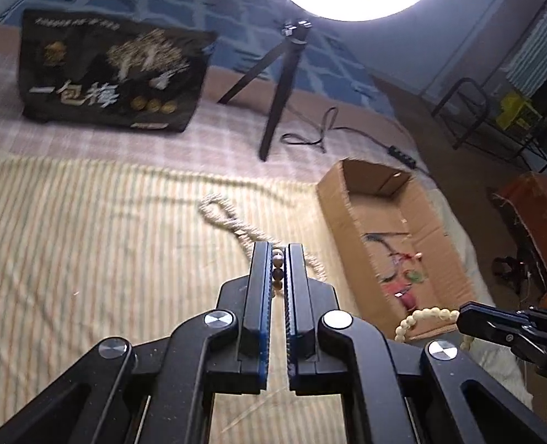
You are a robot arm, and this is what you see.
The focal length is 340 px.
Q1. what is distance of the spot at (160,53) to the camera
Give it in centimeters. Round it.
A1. 34 cm

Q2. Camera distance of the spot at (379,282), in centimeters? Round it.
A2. 36 cm

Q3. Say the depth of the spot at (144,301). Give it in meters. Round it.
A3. 0.30 m

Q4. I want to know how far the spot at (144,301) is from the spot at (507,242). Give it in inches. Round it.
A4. 70 in

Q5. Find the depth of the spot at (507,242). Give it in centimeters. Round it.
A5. 147 cm

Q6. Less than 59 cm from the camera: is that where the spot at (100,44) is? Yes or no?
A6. Yes

